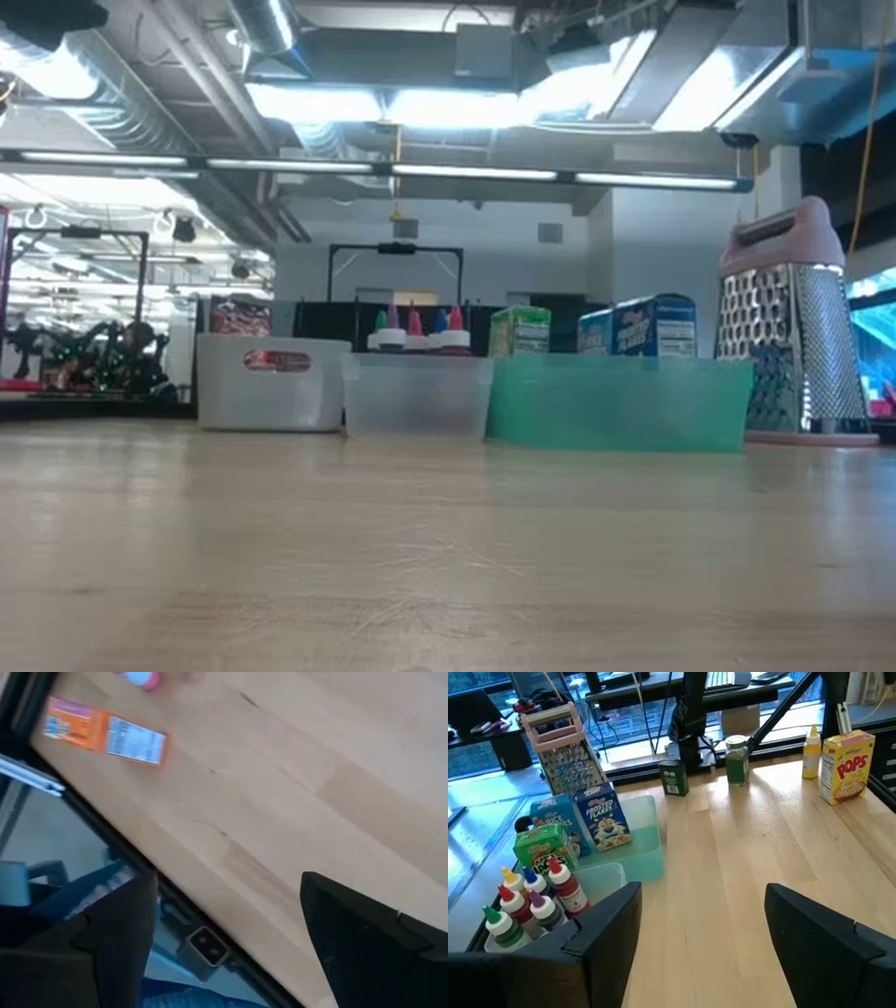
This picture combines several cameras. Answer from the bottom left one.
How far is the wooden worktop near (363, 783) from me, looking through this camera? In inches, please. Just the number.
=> 12.4
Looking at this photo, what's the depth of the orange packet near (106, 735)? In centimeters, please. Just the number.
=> 31.3
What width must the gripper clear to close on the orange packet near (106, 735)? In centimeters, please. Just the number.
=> 3.9
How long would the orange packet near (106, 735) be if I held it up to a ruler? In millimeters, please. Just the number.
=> 131
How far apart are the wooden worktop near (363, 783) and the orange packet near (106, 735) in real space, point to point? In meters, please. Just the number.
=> 0.255
